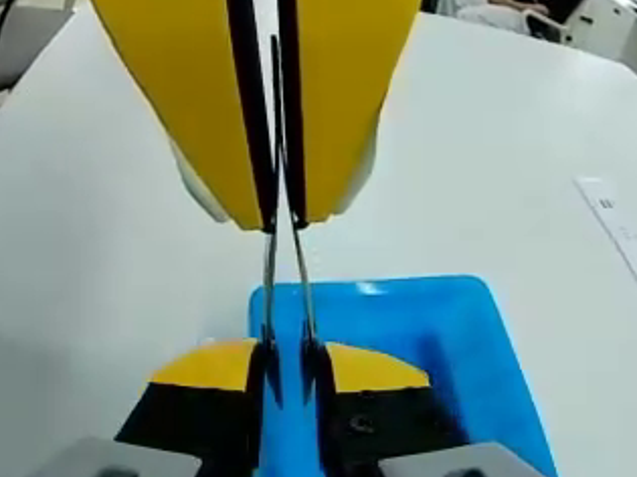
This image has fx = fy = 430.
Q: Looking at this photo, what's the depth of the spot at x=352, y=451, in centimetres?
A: 7.1 cm
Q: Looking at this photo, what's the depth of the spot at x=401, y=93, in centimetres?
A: 44.2 cm
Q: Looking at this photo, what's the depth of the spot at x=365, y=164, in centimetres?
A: 6.9 cm
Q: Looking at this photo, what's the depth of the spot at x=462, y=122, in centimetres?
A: 42.8 cm
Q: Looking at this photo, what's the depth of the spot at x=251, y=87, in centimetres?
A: 6.3 cm
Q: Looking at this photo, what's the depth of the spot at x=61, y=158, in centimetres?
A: 28.0 cm
